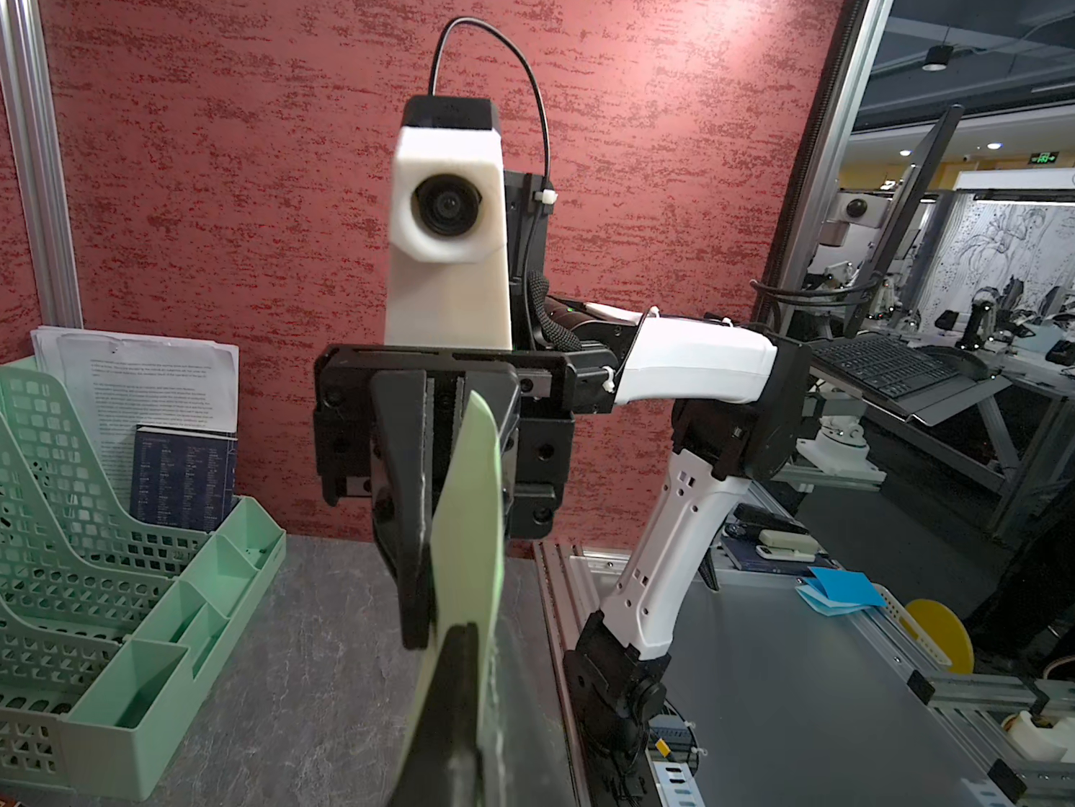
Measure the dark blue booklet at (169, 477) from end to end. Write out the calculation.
Actual span ≈ 13.2 cm
Edges: (132, 474), (233, 483)
Apparent span = √((233 - 132)² + (483 - 474)²) = 101 px
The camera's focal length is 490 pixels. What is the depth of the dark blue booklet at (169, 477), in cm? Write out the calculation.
Depth = focal length · actual span / apparent span = 490 · 13.2 / 101 = 64.0 cm
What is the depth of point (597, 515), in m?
0.843
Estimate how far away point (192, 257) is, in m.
0.683
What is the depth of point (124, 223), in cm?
66.5
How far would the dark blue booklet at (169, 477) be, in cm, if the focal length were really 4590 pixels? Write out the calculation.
Depth = focal length · actual span / apparent span = 4590 · 13.2 / 101 = 599.9 cm
